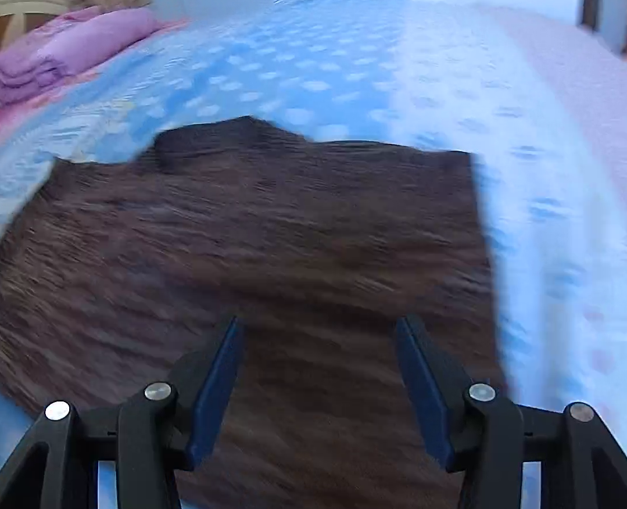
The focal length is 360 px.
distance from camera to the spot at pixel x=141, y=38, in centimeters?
99.0 cm
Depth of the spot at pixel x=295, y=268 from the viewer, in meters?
0.207 m
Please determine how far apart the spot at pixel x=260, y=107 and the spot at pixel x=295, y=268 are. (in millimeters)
253 mm
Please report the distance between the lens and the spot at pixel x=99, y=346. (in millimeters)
185 mm
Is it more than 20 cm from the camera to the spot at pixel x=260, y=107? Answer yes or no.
Yes
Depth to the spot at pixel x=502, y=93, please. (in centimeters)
35.2 cm
